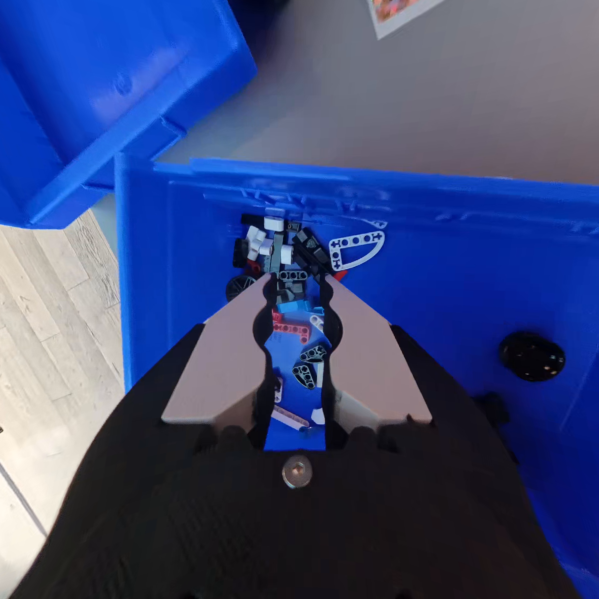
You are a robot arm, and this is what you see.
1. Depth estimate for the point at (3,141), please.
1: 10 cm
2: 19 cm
2
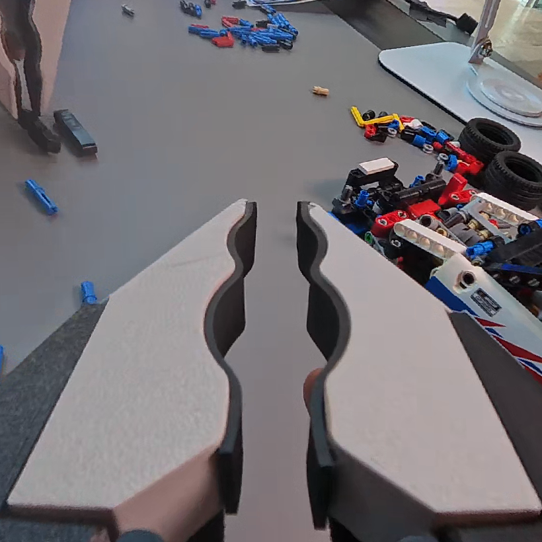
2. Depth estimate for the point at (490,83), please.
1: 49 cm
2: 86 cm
1
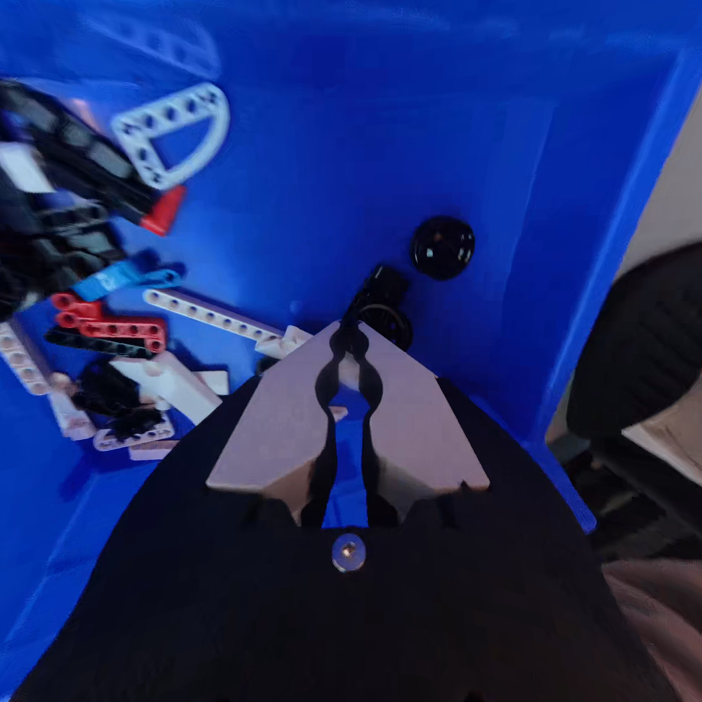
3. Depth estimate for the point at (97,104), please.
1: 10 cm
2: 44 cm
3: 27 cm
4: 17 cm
1
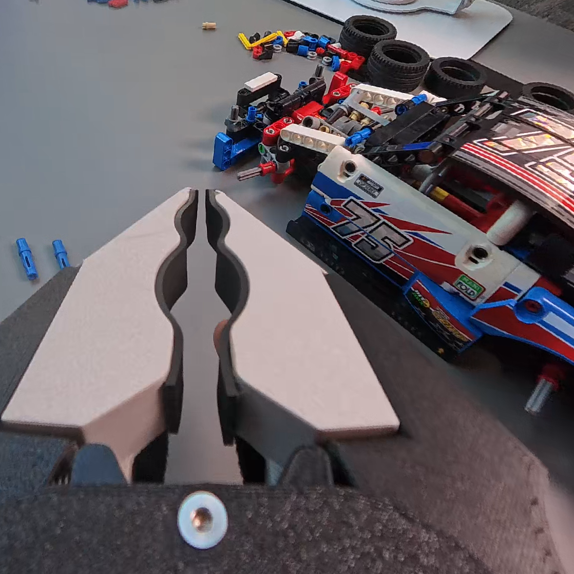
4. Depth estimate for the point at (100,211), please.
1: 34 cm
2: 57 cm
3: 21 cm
3
